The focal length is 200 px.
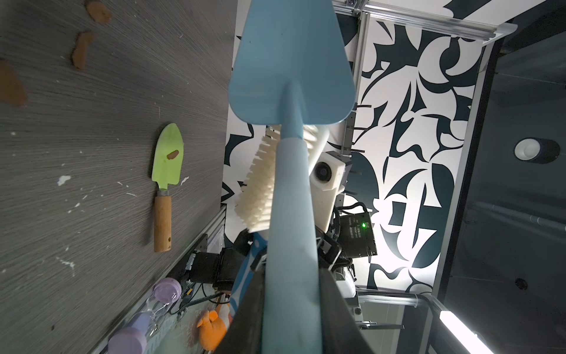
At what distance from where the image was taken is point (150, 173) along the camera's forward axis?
0.974 ft

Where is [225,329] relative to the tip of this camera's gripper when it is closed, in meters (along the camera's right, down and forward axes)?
(-0.203, 0.424, 0.534)

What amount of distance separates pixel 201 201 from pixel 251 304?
50.5 centimetres

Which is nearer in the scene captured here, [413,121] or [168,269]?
[168,269]

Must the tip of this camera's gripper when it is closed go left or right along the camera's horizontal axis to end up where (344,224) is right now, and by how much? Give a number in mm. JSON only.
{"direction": "right", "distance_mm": 78}

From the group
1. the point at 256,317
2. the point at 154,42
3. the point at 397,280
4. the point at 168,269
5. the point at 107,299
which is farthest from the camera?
the point at 397,280

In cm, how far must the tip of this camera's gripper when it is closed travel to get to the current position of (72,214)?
22.6

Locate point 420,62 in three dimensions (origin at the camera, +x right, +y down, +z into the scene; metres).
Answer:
(0.488, -0.374, 0.733)

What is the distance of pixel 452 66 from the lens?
747 mm

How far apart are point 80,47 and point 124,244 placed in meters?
0.213

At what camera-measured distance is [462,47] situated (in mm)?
741

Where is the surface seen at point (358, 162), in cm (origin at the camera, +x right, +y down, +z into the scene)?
(26.6, -3.0, 75.9)

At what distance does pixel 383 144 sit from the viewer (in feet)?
2.494

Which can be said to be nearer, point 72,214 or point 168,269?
point 72,214

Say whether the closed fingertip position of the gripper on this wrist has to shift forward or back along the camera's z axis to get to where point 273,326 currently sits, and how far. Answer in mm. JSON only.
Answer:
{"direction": "back", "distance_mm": 29}

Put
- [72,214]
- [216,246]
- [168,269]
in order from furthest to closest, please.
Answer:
[216,246] → [168,269] → [72,214]

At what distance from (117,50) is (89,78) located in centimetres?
4.8

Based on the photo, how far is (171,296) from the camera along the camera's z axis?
1.110ft

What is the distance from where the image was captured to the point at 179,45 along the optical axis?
1.096 feet

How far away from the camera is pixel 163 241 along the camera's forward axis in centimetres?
30.1

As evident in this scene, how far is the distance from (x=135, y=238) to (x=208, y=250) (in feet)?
1.153

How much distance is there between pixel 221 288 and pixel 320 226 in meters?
0.334

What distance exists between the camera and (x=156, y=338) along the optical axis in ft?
1.194

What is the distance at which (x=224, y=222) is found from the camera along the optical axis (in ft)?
2.504

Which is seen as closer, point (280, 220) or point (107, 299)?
point (280, 220)

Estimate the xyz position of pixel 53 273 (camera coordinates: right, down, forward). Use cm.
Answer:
(-21.2, 8.7, 17.8)

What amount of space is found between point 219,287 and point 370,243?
0.346 metres
